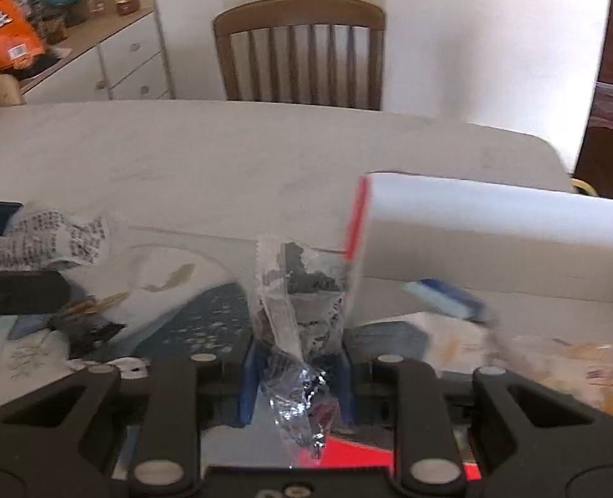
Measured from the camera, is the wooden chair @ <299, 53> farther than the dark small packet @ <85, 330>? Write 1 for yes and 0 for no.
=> 1
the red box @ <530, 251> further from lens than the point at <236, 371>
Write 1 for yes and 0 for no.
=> 1
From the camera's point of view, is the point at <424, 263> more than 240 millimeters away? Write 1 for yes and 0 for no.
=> 1
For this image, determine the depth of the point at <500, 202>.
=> 329 millimeters
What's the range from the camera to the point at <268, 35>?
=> 1152 millimeters
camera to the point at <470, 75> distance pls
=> 1164 millimeters
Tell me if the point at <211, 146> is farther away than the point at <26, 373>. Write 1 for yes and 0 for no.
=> 1
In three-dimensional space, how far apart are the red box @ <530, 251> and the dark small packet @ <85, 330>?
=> 366 millimeters
